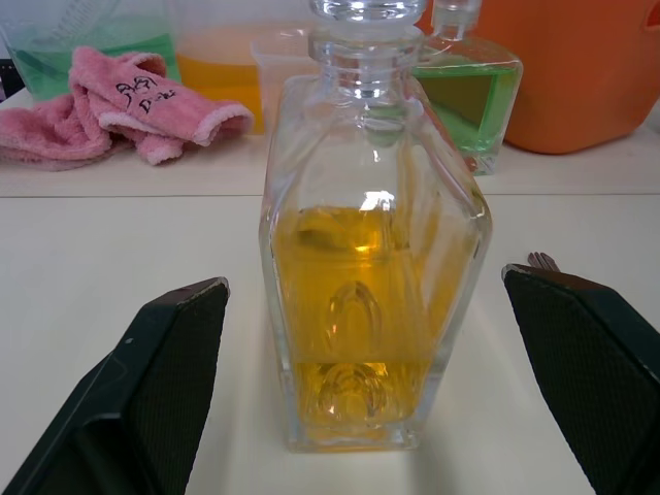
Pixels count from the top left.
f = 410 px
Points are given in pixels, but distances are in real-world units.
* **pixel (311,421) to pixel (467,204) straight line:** 0.10m
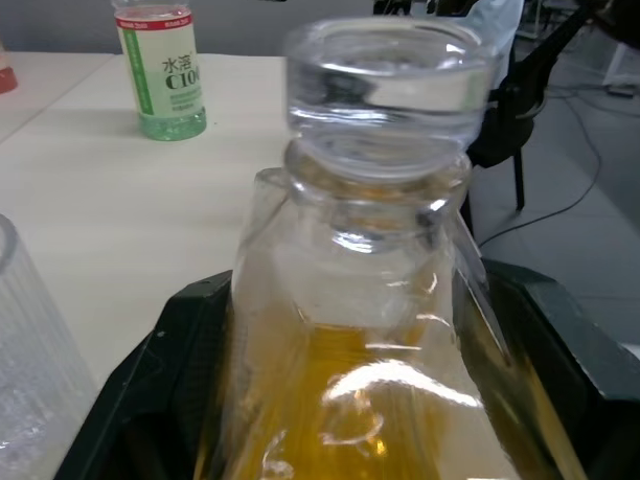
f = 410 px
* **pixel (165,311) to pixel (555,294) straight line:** 0.07m
